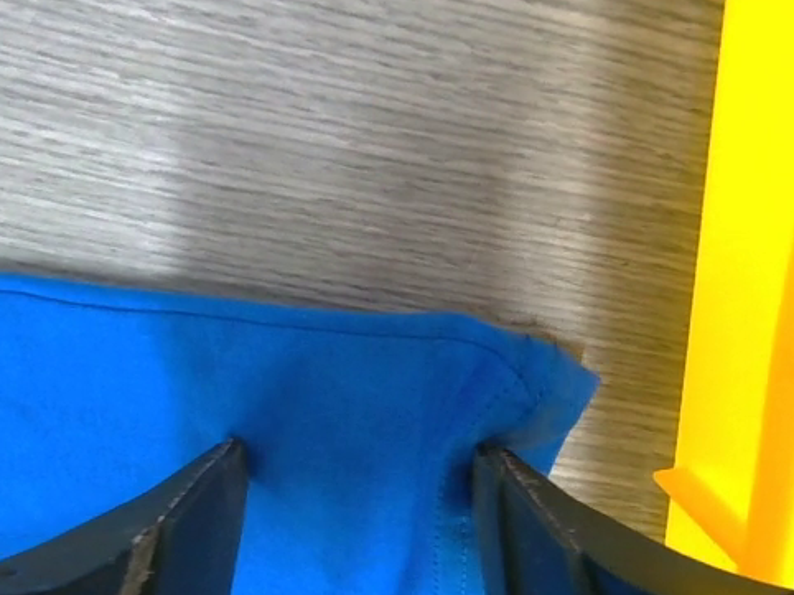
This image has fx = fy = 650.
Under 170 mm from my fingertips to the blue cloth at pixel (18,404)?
yes
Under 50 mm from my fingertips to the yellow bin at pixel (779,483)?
no
